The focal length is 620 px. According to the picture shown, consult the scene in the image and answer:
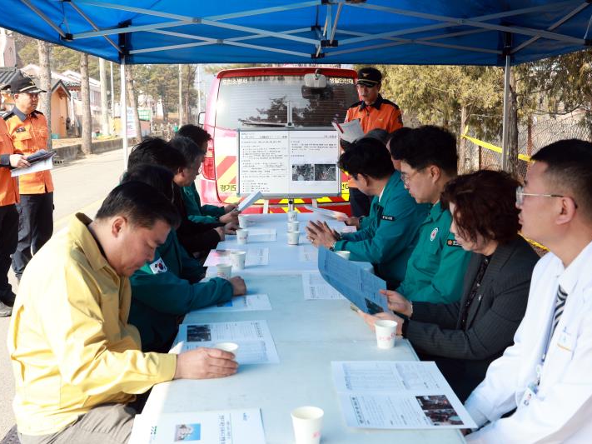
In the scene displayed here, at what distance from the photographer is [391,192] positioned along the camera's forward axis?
397cm

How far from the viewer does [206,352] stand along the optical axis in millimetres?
2020

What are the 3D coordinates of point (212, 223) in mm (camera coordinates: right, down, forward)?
(-631, 13, 4693)

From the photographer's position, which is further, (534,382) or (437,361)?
(437,361)

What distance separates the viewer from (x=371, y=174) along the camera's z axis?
4171 millimetres

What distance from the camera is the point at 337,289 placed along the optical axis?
2617 mm

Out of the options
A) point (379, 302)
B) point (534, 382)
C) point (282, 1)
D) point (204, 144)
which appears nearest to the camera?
point (534, 382)

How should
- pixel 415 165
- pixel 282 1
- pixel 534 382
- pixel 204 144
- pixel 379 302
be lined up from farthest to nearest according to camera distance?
pixel 204 144, pixel 282 1, pixel 415 165, pixel 379 302, pixel 534 382

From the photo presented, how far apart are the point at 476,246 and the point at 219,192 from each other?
4.22 m

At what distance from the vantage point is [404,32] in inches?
208

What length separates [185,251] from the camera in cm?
397

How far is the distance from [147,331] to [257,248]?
1.32 meters

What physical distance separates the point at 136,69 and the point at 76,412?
76.1 meters

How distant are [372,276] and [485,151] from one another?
9.77 metres

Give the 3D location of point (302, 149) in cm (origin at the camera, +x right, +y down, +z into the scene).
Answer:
(7, -72, 613)

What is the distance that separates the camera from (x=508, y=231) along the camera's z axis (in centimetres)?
234

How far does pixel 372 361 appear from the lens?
2144 mm

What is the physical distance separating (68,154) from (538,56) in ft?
74.0

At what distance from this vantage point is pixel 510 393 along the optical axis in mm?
2059

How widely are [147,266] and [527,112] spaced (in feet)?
30.1

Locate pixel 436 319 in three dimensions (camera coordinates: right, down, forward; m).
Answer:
(0.60, 0.42, 2.64)

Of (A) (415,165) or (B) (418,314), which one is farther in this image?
(A) (415,165)

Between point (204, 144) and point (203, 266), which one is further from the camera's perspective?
point (204, 144)
